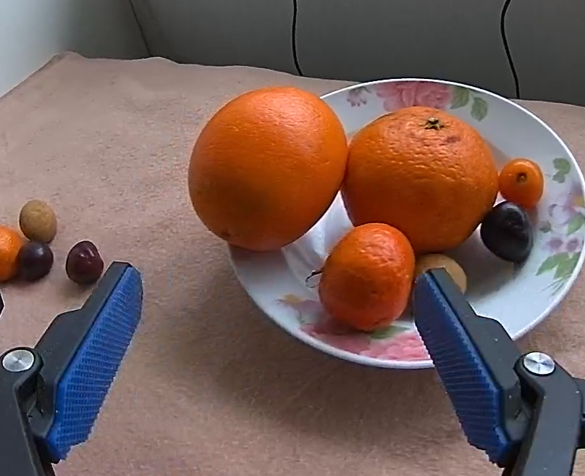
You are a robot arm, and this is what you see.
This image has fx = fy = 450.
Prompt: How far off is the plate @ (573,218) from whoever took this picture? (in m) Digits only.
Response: 0.177

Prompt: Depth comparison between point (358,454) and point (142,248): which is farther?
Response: point (142,248)

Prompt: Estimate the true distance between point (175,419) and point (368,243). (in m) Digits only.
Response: 0.113

